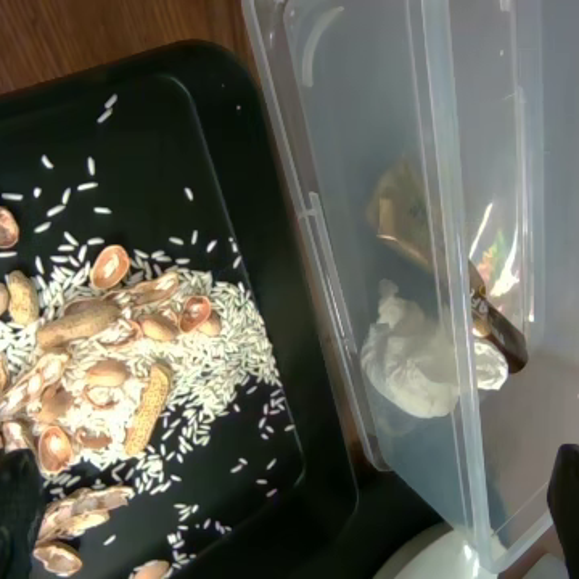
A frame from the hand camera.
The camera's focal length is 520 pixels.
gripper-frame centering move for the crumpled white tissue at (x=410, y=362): 2.4 inches to the right / 3.4 inches down
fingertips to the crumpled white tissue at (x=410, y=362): 7.8 inches
